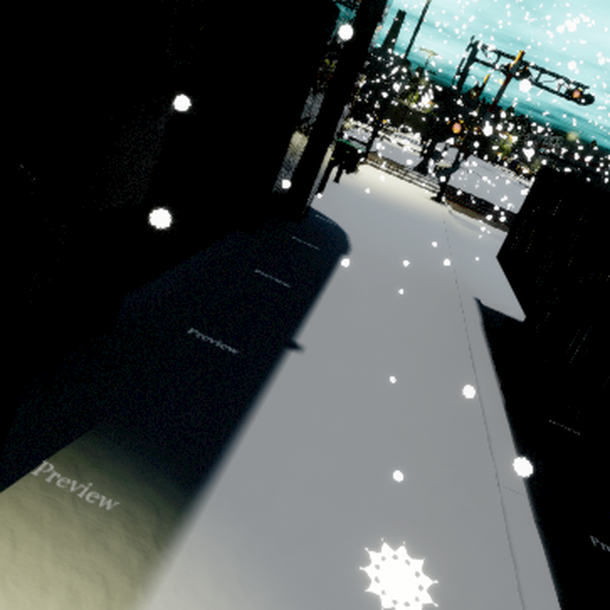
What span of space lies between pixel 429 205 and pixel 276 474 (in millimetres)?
19056

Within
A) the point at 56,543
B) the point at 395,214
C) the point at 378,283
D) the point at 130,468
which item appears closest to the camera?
the point at 56,543

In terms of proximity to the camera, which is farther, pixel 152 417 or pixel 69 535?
pixel 152 417

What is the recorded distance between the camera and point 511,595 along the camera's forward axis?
4796mm

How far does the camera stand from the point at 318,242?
38.0ft

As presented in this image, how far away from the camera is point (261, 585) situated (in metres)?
4.04

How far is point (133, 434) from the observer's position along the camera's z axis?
4.81 metres

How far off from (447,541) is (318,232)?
26.8 ft

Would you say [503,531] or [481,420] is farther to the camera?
[481,420]

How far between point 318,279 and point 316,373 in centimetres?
313

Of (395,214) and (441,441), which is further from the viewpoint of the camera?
(395,214)

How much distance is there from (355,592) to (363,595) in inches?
2.6

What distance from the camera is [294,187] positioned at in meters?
12.1

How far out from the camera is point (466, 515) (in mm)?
5468

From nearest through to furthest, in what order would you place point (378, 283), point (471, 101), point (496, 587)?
point (496, 587) → point (378, 283) → point (471, 101)

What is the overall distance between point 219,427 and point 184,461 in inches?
21.9

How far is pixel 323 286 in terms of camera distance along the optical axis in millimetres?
9405

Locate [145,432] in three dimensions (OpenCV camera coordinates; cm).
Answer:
(-132, 103, 488)

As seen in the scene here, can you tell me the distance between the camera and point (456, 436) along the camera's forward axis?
6661 millimetres

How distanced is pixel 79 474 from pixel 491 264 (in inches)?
617

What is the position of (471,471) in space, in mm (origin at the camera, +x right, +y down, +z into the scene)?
(1843, 1768, 6139)

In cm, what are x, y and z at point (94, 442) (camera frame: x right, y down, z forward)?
(-162, 103, 457)

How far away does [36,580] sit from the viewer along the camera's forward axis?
11.7 feet
